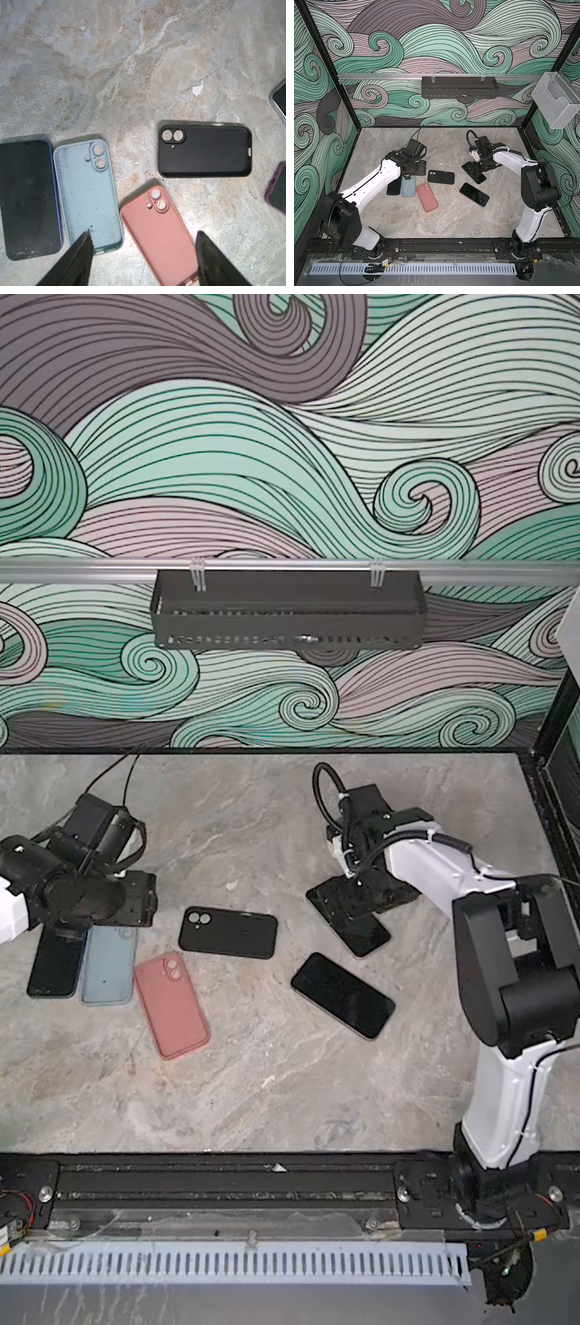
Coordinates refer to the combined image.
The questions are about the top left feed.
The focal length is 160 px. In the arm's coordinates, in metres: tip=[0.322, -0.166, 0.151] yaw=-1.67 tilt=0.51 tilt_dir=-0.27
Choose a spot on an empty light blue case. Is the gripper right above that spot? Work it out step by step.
Empty light blue case: pixel (87, 198)
Spot straight below the gripper: (131, 187)
Error right in the picture ≈ -0.062 m
Error up in the picture ≈ -0.011 m
Picture right, in the arm's axes = (cos(yaw), sin(yaw)) = (cos(-1.67), sin(-1.67)) = (-0.099, -0.995)
Picture up, in the arm's axes = (-sin(yaw), cos(yaw)) = (0.995, -0.099)
Move = error right × picture right + error up × picture up = -0.062 × (-0.099, -0.995) + (-0.011) × (0.995, -0.099) = (-0.005, 0.063) m
Goal = tip + move = (0.322, -0.166) + (-0.005, 0.063) = (0.317, -0.103) m
Distance to move = √((-0.005)² + 0.063²) = 0.063 m
Lined up (within 0.02 m)? 0.063 ≥ 0.02, so no
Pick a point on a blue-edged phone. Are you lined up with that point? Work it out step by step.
Blue-edged phone: pixel (28, 198)
Spot straight below the gripper: (131, 187)
Error right in the picture ≈ -0.137 m
Error up in the picture ≈ -0.007 m
Picture right, in the arm's axes = (cos(yaw), sin(yaw)) = (cos(-1.67), sin(-1.67)) = (-0.099, -0.995)
Picture up, in the arm's axes = (-sin(yaw), cos(yaw)) = (0.995, -0.099)
Move = error right × picture right + error up × picture up = -0.137 × (-0.099, -0.995) + (-0.007) × (0.995, -0.099) = (0.007, 0.137) m
Goal = tip + move = (0.322, -0.166) + (0.007, 0.137) = (0.329, -0.029) m
Distance to move = √(0.007² + 0.137²) = 0.137 m
Lined up (within 0.02 m)? 0.137 ≥ 0.02, so no
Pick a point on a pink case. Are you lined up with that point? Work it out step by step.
Pink case: pixel (157, 235)
Spot straight below the gripper: (131, 187)
Error right in the picture ≈ 0.038 m
Error up in the picture ≈ -0.068 m
Picture right, in the arm's axes = (cos(yaw), sin(yaw)) = (cos(-1.67), sin(-1.67)) = (-0.099, -0.995)
Picture up, in the arm's axes = (-sin(yaw), cos(yaw)) = (0.995, -0.099)
Move = error right × picture right + error up × picture up = 0.038 × (-0.099, -0.995) + (-0.068) × (0.995, -0.099) = (-0.071, -0.031) m
Goal = tip + move = (0.322, -0.166) + (-0.071, -0.031) = (0.251, -0.197) m
Distance to move = √((-0.071)² + (-0.031)²) = 0.077 m
Lined up (within 0.02 m)? 0.077 ≥ 0.02, so no
